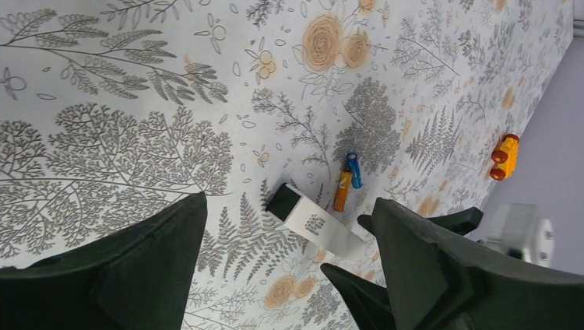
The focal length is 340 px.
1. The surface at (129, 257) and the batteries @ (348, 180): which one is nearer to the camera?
surface at (129, 257)
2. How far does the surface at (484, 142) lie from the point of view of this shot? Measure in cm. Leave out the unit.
60.2
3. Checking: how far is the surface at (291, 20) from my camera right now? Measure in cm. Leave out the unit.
21.7
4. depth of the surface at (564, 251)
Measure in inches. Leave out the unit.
27.7
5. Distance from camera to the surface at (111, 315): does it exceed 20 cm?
No
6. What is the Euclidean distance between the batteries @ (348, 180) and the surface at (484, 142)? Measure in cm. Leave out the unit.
40.9
